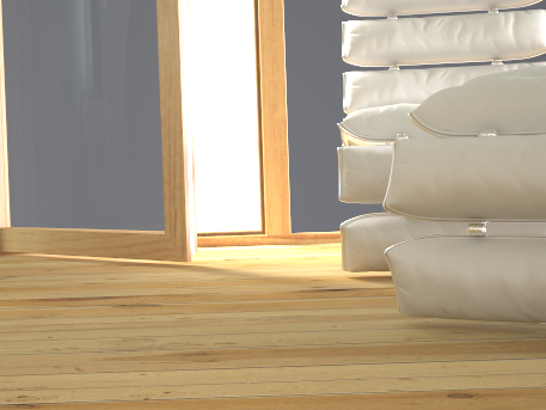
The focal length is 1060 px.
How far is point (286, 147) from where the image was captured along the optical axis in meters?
3.47

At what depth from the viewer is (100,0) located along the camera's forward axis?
2979 millimetres

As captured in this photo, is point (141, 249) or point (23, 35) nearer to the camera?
point (141, 249)

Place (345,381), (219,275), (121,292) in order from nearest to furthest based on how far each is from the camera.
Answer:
(345,381), (121,292), (219,275)

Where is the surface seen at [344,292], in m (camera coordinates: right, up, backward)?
(0.14, -0.18, -2.19)

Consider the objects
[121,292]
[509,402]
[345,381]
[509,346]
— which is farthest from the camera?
[121,292]

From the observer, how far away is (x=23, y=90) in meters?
3.24

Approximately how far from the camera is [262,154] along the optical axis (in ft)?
11.5

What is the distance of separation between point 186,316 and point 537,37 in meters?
1.54

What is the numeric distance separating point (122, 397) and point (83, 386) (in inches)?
3.4

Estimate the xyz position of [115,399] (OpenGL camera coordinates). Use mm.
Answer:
(-184, -228, -1230)

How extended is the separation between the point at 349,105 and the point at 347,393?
1.82 m

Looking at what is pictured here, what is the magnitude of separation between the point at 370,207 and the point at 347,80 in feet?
2.07

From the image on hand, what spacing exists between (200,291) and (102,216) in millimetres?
835

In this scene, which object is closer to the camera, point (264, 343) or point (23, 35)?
point (264, 343)

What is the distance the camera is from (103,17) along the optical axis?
9.77 feet

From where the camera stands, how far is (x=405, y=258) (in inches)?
66.7

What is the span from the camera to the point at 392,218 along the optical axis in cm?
242

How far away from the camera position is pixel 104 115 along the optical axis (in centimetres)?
299

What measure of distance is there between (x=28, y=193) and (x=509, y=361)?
213 centimetres

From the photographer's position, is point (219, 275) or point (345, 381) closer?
point (345, 381)

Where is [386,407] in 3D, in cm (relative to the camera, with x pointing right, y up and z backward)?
(12, -22, -117)

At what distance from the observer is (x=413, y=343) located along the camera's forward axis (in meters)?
1.57
